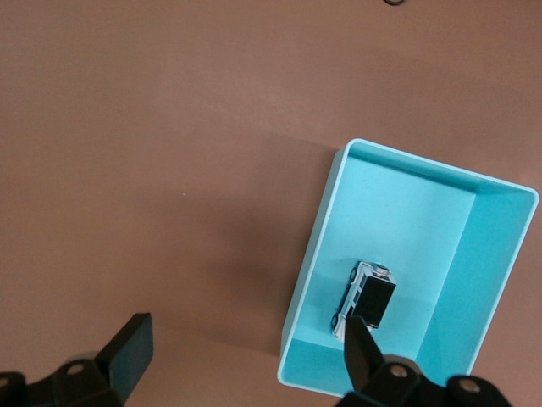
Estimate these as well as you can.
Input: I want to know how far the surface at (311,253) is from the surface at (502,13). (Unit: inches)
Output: 16.8 in
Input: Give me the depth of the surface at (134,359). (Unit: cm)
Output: 13.0 cm
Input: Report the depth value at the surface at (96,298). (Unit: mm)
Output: 493 mm
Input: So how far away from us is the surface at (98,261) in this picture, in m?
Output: 0.486 m
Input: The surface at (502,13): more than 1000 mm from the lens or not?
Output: no
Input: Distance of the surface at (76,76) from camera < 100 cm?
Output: yes
